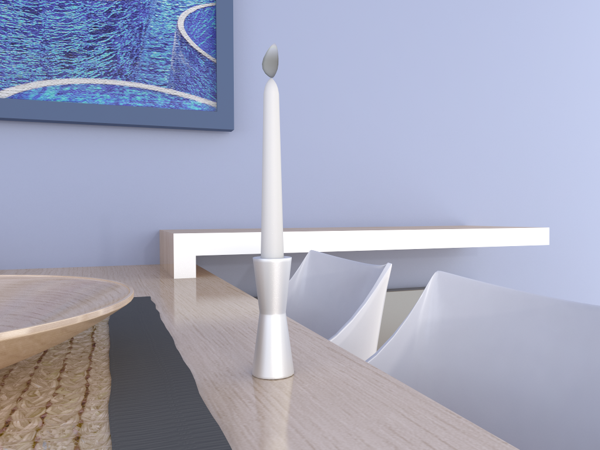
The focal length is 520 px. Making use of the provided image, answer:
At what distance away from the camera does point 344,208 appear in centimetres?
207

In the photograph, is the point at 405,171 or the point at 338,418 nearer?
the point at 338,418

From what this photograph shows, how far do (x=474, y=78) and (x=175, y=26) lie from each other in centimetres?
129

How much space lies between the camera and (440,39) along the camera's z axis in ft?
7.26

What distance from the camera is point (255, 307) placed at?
95 centimetres

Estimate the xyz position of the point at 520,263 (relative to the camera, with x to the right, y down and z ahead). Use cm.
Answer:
(101, 18, 237)

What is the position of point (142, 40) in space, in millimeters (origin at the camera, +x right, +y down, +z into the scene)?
(-528, -616, 1738)

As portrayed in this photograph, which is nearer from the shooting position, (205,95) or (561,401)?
(561,401)

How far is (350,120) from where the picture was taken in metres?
2.08

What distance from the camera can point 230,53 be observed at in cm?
184

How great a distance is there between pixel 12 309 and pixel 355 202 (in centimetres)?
155

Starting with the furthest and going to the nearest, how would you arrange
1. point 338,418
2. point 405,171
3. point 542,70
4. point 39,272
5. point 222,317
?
point 542,70 → point 405,171 → point 39,272 → point 222,317 → point 338,418

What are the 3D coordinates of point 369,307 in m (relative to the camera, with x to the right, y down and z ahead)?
(0.13, 0.16, 1.00)

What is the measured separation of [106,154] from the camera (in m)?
1.77

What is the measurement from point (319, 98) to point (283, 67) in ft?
0.59

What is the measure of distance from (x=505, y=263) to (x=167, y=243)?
5.07ft

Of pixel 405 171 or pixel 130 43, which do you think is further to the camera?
pixel 405 171

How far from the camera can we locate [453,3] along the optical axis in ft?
7.32

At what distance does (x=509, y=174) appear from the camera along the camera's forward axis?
7.69ft

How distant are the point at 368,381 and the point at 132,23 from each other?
159 centimetres

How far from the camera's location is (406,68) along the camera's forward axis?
2158 mm

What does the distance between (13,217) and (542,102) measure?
2236mm

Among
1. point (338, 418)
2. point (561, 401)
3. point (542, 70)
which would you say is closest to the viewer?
point (338, 418)
